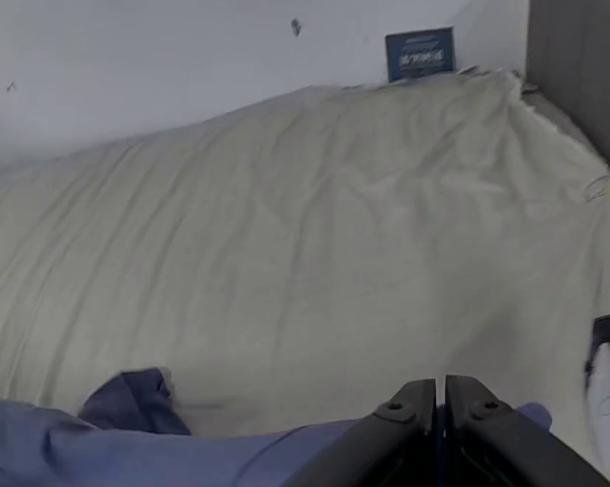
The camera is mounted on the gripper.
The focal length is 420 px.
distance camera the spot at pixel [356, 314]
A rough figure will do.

~525 mm

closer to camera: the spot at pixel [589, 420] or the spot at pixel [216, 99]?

The spot at pixel [589, 420]

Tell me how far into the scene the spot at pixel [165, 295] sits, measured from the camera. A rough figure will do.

~650 mm

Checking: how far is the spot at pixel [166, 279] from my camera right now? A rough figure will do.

~675 mm

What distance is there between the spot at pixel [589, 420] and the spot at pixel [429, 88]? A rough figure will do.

~807 mm

